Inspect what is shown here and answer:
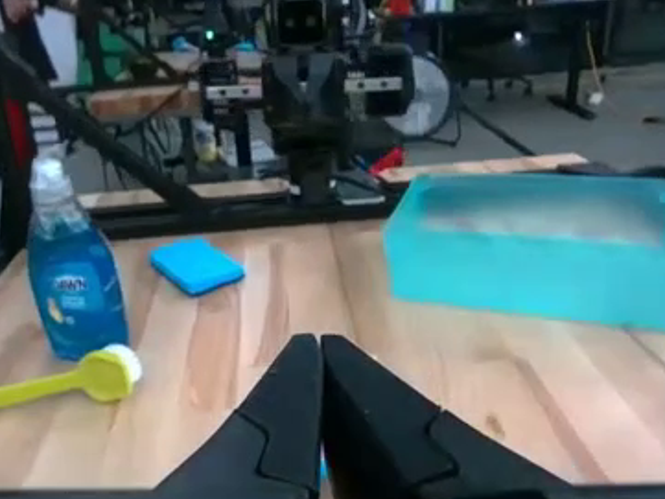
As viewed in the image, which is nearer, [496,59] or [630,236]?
[630,236]

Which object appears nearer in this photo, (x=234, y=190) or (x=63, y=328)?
(x=63, y=328)

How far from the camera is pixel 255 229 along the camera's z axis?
72.8 cm

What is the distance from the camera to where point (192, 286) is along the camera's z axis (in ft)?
1.883

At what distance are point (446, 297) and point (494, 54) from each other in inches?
168.97

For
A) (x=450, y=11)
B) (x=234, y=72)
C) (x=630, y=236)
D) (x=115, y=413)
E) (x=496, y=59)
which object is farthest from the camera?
(x=496, y=59)

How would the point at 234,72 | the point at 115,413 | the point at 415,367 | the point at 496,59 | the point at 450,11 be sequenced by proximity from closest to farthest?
the point at 115,413 → the point at 415,367 → the point at 234,72 → the point at 450,11 → the point at 496,59

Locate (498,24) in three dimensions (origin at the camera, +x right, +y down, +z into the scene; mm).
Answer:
(1150, -1576, 4378)

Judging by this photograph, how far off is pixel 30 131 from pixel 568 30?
4546 mm

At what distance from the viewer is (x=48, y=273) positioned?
1.465 feet

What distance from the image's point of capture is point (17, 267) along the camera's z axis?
0.656 m

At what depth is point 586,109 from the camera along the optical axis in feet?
14.612

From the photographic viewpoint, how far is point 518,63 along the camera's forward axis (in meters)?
4.520

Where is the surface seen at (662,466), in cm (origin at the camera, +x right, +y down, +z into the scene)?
(19.4, 12.9, 36.8)

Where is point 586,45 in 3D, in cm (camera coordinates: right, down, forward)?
(182.6, -147.9, 456.8)

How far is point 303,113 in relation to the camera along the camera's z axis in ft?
1.669

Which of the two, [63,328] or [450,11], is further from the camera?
[450,11]

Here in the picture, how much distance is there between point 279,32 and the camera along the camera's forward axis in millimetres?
537

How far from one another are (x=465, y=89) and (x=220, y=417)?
450.0 cm

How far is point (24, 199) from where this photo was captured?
68.5 centimetres

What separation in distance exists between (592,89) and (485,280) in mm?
4684

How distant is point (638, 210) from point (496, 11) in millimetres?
3955

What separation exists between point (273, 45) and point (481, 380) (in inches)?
13.29
